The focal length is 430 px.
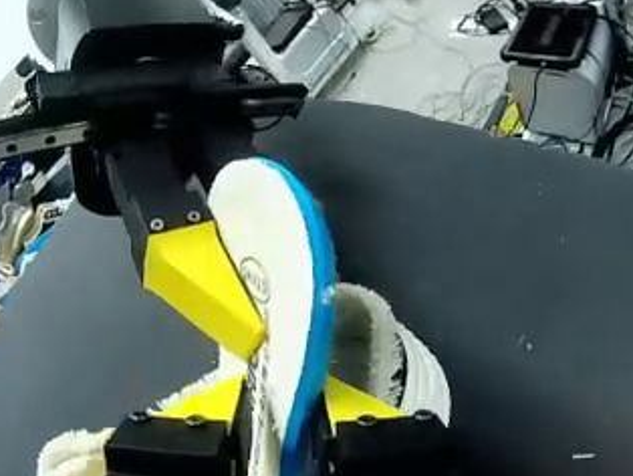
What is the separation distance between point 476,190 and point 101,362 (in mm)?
292

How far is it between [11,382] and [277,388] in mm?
448

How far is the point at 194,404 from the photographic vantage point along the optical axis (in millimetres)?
92

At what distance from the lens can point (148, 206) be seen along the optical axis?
123mm

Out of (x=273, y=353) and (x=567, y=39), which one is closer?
(x=273, y=353)

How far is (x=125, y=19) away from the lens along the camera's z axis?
139 mm

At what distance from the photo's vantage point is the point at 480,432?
0.472ft

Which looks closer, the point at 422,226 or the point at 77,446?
the point at 77,446

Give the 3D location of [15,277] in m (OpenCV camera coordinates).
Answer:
(-0.885, 0.124, 1.028)

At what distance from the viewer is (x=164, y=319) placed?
28.3cm

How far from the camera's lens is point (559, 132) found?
0.886 metres

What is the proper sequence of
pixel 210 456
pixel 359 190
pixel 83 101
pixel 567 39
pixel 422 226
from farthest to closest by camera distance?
pixel 567 39 → pixel 359 190 → pixel 422 226 → pixel 83 101 → pixel 210 456

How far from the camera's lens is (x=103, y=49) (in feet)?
0.448

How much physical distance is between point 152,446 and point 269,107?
142 mm

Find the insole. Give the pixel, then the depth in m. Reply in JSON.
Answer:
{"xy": [285, 297], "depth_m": 0.105}

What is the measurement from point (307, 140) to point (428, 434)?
25.6 centimetres

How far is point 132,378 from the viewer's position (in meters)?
0.267

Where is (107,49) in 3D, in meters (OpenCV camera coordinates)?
(-0.079, -0.072, 0.138)
